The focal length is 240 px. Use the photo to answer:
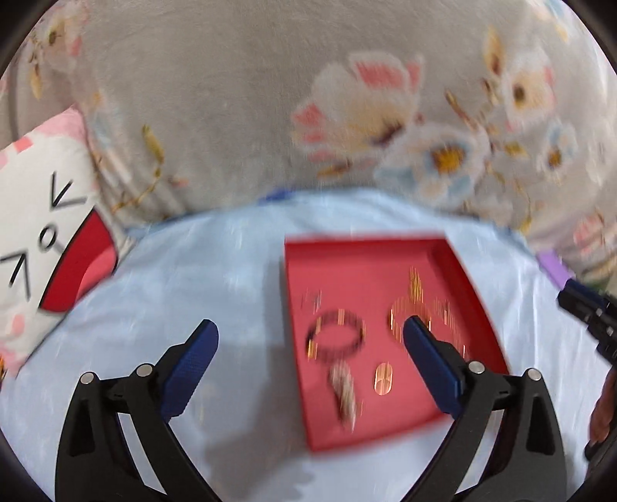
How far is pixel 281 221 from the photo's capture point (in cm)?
37.4

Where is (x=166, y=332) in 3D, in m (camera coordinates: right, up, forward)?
(-0.176, -0.102, 0.243)

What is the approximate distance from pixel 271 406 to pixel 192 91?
1.267 ft

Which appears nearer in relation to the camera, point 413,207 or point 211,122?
point 211,122

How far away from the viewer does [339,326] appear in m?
0.264

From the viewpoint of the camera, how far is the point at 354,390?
0.213 metres

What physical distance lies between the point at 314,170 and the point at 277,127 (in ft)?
0.304

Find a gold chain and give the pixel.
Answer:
[418,304]

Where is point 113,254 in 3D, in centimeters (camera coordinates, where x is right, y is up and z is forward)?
(-32.0, -0.6, 29.3)

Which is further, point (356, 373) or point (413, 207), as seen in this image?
point (413, 207)

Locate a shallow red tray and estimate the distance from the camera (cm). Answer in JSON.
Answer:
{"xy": [455, 270], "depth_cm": 29.3}

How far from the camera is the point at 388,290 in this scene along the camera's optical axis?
0.302 meters

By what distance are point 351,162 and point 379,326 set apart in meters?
0.240

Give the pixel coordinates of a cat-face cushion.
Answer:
[42, 231]

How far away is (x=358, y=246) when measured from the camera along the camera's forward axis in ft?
1.033

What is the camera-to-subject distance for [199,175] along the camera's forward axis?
0.340 meters

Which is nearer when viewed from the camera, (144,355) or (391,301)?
(144,355)

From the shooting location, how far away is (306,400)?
8.01 inches

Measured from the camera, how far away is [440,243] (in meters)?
0.325

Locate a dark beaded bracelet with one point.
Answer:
(334, 338)

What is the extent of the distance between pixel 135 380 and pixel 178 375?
17mm
